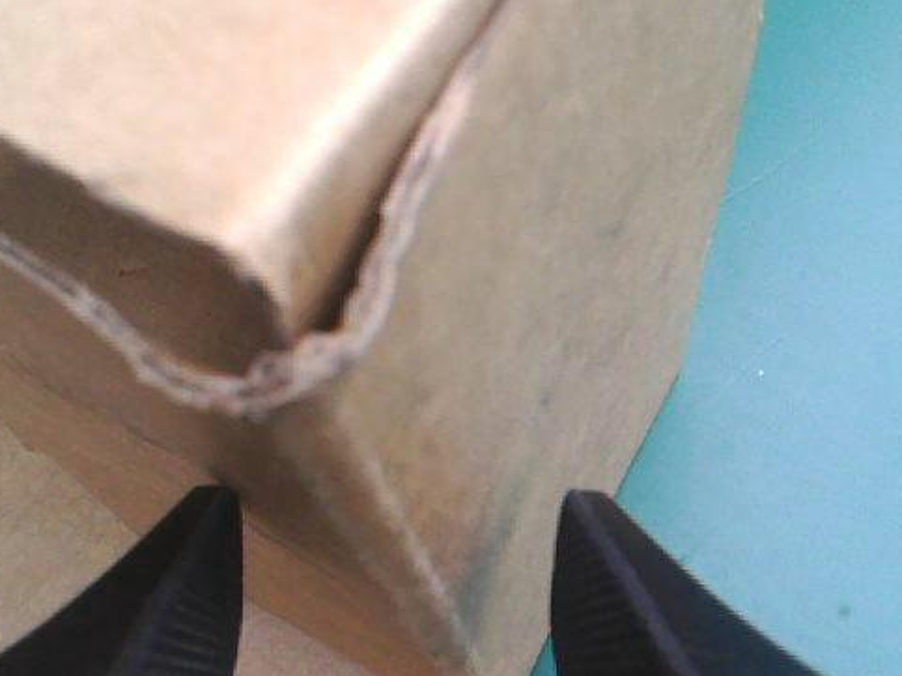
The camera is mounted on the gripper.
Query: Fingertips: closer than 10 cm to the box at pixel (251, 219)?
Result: yep
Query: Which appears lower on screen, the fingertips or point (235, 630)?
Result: point (235, 630)
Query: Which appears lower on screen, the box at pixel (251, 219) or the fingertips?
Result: the fingertips
